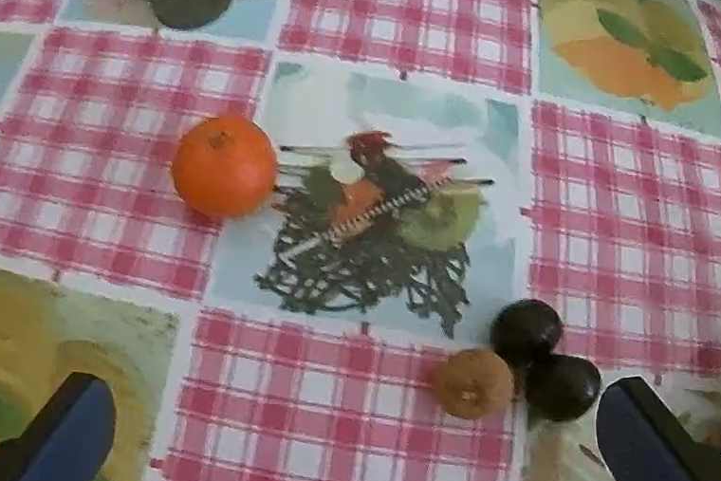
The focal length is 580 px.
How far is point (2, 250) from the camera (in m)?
0.21
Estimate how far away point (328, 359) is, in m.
0.20
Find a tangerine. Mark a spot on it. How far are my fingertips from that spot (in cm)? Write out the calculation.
Where the fingertips would meet: at (349, 358), depth ≈ 13.1 cm
Tangerine: at (222, 161), depth ≈ 20.2 cm
Ahead = object depth − fingertip depth = 20.2 − 13.1 = 7.1 cm
Right of the fingertips ≈ -4.5 cm
Down from the fingertips ≈ -5.1 cm
Distance = √(ahead² + right² + down²) = √(7.1² + (-4.5)² + (-5.1)²) = 9.8 cm
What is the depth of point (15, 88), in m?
0.25
